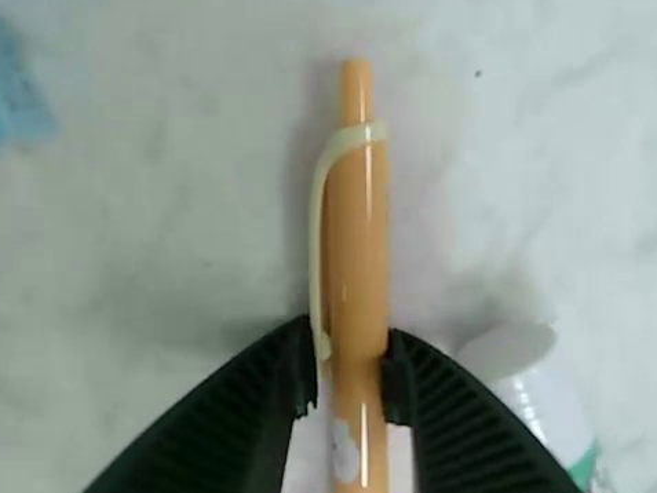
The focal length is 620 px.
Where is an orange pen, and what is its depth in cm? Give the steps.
Location: (354, 236)
Edge pixels: (311, 319), (387, 319)
Size in pixels = 387 − 311 = 76 px
Physical size ≈ 1.5 cm
Depth = focal length × physical size ÷ size in pixels = 620 × 1.5 ÷ 76 = 12.2 cm
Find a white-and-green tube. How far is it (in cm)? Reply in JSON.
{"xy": [546, 422], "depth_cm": 12.4}
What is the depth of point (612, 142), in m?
0.125
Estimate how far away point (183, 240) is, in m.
0.121
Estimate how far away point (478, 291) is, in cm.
13.0
